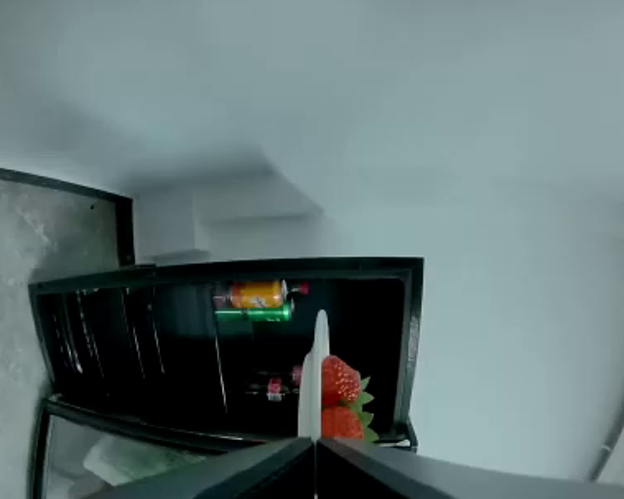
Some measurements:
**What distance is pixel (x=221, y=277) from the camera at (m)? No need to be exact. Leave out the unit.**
0.41

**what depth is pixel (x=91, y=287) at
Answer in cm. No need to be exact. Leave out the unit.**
44

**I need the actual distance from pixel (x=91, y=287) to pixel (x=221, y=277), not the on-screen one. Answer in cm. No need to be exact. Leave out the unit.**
34

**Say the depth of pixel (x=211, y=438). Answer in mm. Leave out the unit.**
382

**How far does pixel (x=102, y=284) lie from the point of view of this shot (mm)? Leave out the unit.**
438

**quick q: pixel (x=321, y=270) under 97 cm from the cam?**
Yes

